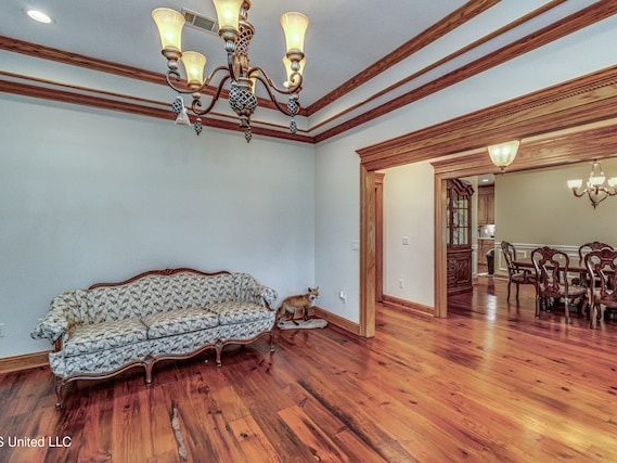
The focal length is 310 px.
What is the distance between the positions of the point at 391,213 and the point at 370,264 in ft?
6.83

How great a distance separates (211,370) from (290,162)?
3.05 metres

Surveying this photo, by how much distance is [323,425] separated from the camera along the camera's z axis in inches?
86.5

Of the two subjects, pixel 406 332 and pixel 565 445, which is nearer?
pixel 565 445

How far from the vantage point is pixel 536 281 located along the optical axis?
15.5 ft

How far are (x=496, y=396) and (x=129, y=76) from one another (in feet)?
15.4

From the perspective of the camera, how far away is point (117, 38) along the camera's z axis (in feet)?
9.10

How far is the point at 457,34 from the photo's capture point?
2317 mm

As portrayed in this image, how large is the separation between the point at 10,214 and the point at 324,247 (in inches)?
142

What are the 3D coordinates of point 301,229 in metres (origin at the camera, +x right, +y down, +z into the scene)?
(-0.09, -0.03, 4.88)

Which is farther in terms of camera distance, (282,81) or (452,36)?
(282,81)

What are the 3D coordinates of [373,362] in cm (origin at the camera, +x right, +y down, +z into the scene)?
(70, 139, 321)

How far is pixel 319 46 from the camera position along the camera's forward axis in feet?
9.06

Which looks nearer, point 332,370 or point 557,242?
point 332,370

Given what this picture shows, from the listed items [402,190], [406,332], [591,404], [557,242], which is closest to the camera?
[591,404]

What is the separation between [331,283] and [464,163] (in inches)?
109

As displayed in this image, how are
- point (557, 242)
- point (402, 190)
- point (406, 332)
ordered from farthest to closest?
point (557, 242) > point (402, 190) > point (406, 332)

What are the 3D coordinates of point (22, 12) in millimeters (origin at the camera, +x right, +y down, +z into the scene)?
(-2190, -1682, 2457)

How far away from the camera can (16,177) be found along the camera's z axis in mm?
3238

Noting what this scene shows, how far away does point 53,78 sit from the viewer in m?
3.05

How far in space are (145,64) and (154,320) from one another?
8.58 ft

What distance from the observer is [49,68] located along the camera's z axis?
3030mm

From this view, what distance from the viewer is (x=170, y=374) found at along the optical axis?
10.1ft
